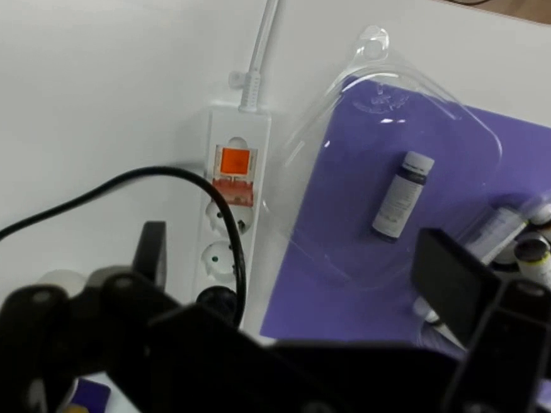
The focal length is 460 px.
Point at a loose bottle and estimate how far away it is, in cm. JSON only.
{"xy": [402, 195], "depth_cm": 38.5}
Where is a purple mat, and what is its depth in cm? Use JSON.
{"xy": [335, 312], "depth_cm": 44.9}
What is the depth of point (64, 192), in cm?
42.1
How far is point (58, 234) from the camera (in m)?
0.435
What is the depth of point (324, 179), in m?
0.406
